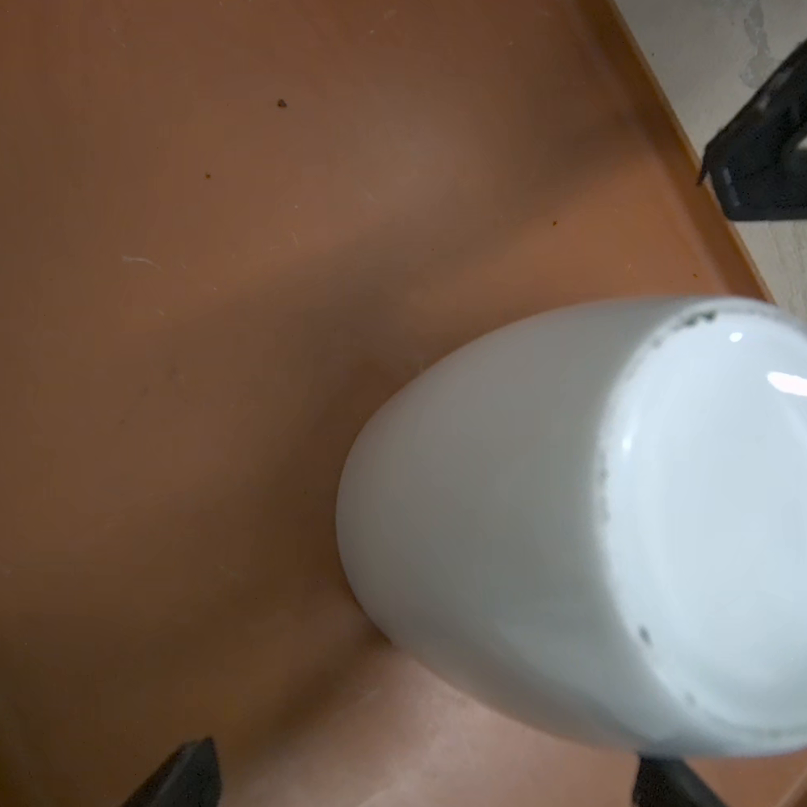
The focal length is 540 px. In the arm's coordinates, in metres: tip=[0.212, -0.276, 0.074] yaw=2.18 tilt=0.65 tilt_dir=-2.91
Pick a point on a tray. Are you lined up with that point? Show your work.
Tray: pixel (98, 208)
Going straight down, the gripper lands at: (362, 638)
Gap right in the image: about -0.073 m
Gap up in the image: about 0.111 m
Image right, in the arm's axes = (cos(yaw), sin(yaw)) = (cos(2.18), sin(2.18)) = (-0.572, 0.820)
Image up, in the arm's axes = (-sin(yaw), cos(yaw)) = (-0.820, -0.572)
Move = gap right * image right + gap up * image up = -0.073 * (-0.572, 0.820) + 0.111 * (-0.820, -0.572) = (-0.049, -0.123) m
Target = tip + move = (0.212, -0.276) + (-0.049, -0.123) = (0.163, -0.399) m
Length of the move = sqrt((-0.049)^2 + (-0.123)^2) = 0.132 m
Lined up (within 0.02 m)? 0.132 >= 0.02, so no
